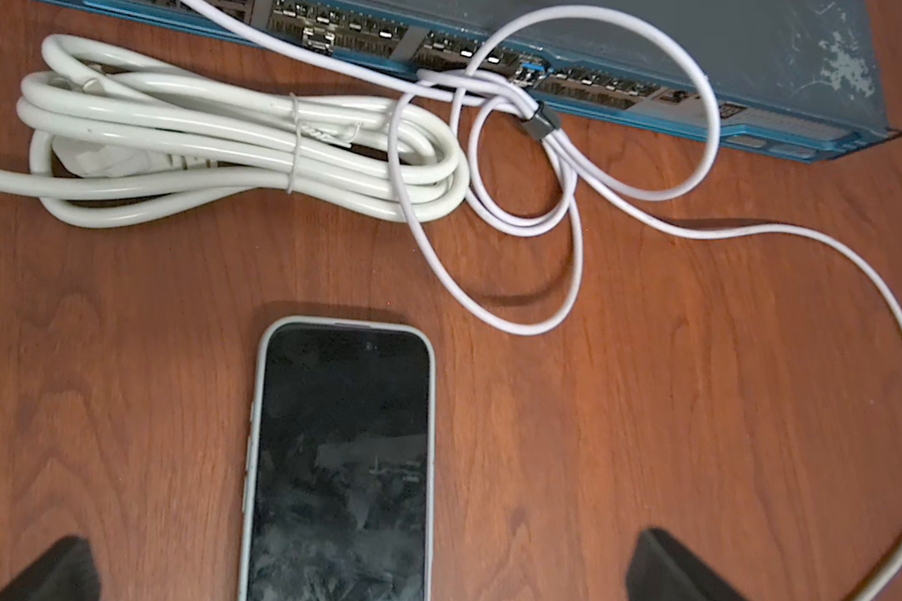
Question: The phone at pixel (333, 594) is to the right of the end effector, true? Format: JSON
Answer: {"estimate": false}

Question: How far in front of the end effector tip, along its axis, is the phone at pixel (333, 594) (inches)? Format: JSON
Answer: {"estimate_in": 2.7}

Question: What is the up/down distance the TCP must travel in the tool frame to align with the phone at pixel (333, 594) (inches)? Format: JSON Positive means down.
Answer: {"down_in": 4.7}

